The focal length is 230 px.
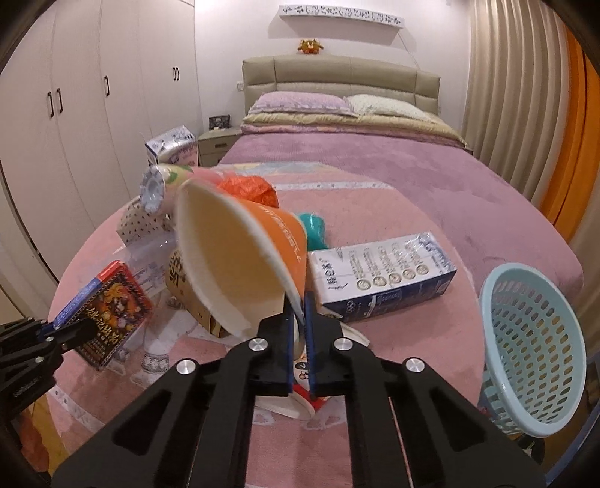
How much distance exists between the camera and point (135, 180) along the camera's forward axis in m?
1.110

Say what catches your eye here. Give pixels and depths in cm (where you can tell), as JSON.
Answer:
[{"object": "box", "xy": [109, 304], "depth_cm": 13.8}, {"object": "big orange paper cup", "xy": [240, 255]}, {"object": "light blue basket", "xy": [533, 349]}]

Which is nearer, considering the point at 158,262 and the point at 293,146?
the point at 158,262

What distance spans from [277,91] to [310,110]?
22.40 inches

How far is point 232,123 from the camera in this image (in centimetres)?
204.6

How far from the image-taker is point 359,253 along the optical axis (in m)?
0.195

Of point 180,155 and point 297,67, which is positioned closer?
point 180,155

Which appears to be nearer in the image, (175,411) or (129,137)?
(175,411)

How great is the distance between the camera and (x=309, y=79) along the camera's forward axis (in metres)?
1.633

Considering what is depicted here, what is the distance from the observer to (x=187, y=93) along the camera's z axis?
1.559 m

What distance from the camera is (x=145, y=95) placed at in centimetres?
101.6

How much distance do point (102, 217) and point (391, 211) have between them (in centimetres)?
127.0

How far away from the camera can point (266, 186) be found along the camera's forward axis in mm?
235

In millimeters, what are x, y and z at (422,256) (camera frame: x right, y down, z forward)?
(108, 11, 186)

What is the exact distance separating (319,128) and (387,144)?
0.446m

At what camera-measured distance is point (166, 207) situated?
18.4cm

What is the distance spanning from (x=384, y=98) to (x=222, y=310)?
2.008 m

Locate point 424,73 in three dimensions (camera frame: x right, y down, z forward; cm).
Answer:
(118.9, -163.1, 151.7)
